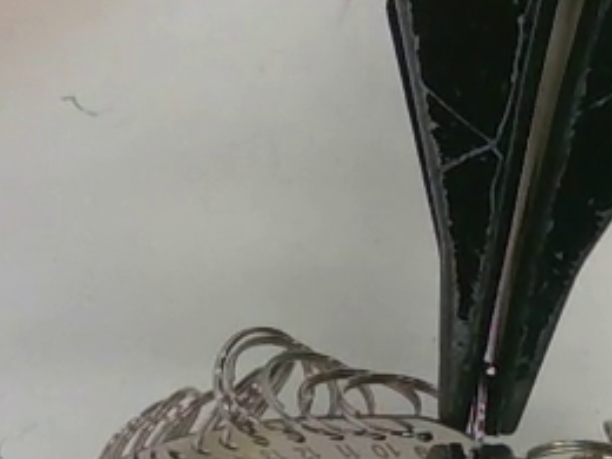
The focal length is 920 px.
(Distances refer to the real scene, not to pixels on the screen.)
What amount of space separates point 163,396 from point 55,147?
0.365 feet

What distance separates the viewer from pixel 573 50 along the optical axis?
0.345 ft

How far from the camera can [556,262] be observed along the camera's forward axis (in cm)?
12.3

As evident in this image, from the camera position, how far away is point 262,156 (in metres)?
0.35

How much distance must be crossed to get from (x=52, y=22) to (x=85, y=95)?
4.0 cm

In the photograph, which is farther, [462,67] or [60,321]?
[60,321]

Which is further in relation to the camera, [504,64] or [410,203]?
[410,203]

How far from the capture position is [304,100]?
0.35 meters

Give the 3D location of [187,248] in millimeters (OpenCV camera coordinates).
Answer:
(-41, 8, 341)

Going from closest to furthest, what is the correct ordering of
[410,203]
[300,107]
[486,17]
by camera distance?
[486,17] → [410,203] → [300,107]

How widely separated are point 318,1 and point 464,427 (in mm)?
255

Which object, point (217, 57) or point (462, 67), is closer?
point (462, 67)

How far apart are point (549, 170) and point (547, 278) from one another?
0.058ft

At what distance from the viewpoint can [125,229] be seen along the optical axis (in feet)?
1.15

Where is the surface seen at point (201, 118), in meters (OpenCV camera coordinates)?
(-0.037, -0.040, 0.362)

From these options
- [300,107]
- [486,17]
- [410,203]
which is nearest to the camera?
[486,17]

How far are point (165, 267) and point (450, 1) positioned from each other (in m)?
0.25

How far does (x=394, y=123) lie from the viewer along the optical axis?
1.116 ft

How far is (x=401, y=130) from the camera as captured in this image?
338 millimetres

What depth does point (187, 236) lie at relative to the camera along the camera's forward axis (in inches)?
13.48

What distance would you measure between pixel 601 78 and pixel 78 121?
297mm

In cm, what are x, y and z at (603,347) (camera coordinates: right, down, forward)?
(9.5, 3.7, 28.4)

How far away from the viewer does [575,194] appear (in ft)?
0.38
